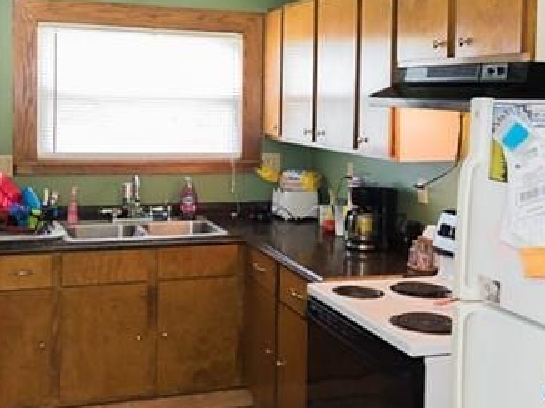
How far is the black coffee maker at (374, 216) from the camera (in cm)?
340.6
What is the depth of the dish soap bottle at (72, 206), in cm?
393.0
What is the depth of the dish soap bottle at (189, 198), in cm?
414.8
